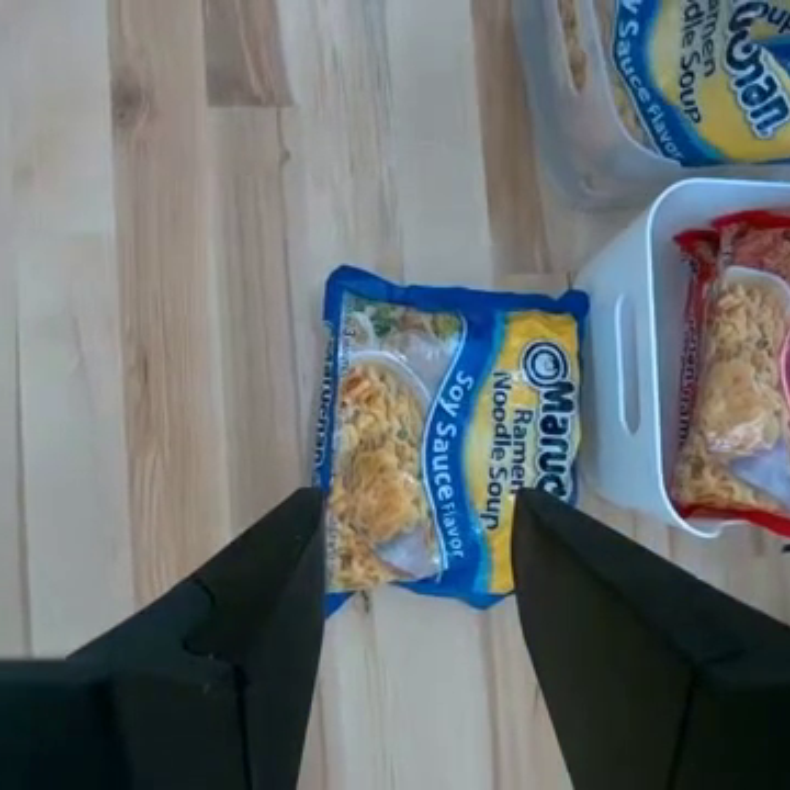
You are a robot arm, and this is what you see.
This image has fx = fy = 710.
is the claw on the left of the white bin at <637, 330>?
Yes.
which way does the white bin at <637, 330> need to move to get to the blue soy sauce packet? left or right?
Left.
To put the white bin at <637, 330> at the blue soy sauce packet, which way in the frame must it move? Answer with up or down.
Down.
